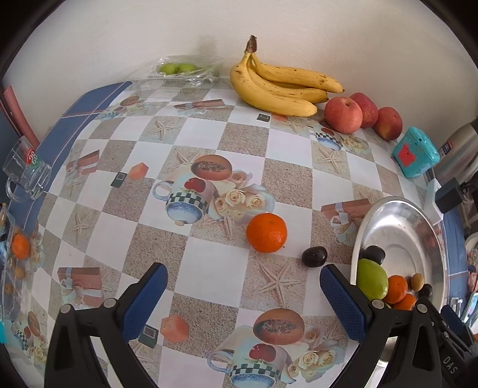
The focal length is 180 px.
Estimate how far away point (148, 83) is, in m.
0.279
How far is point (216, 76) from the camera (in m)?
0.298
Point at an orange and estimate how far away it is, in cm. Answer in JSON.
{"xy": [266, 232], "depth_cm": 16.5}
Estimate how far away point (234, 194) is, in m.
0.214
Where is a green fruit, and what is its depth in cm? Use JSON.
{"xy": [170, 69], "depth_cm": 31.0}
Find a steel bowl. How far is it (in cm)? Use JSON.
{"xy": [395, 225], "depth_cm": 20.7}
